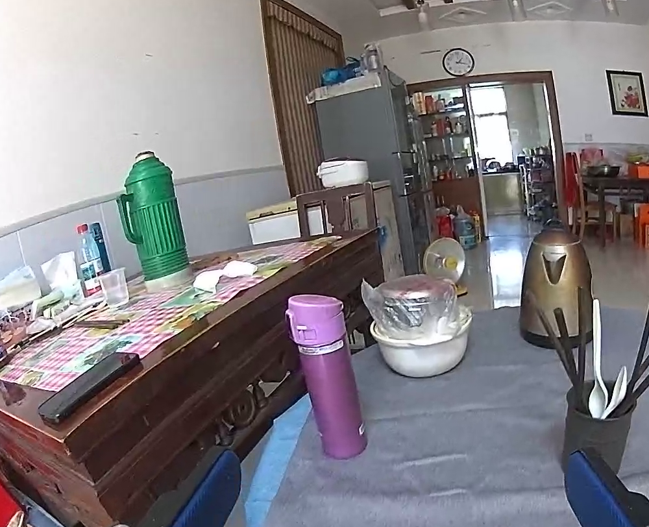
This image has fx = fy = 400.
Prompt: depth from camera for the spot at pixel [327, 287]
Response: Around 85.6cm

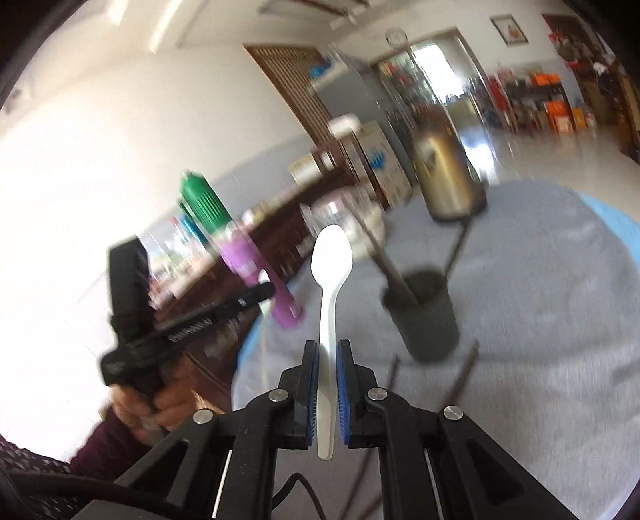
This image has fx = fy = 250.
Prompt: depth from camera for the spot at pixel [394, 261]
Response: Around 51.4cm

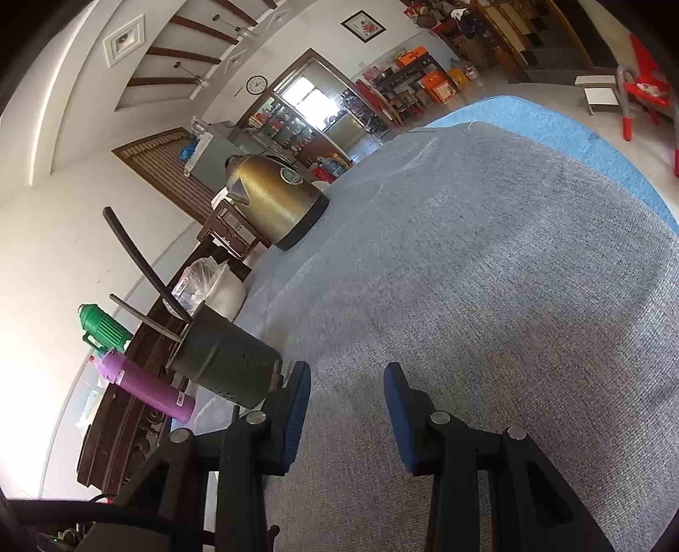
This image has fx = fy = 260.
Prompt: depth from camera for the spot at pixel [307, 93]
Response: Around 330.4cm

